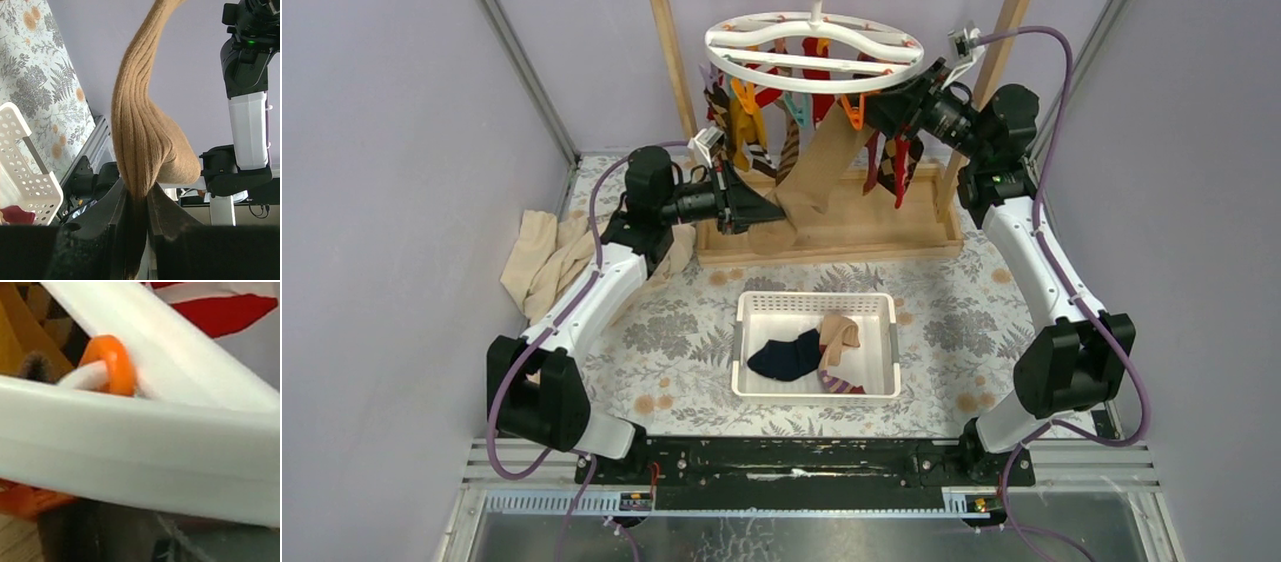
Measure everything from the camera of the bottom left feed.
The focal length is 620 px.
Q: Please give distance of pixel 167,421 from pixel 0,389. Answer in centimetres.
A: 2.6
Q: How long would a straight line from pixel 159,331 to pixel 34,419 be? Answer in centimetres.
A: 3.4
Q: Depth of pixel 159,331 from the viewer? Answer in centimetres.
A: 11.6
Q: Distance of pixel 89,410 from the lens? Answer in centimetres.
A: 9.1
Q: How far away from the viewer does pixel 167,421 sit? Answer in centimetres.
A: 9.1
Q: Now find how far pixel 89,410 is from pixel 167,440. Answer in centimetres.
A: 1.2
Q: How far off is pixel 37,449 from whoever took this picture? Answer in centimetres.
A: 9.5
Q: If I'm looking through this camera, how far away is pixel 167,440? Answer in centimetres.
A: 9.1
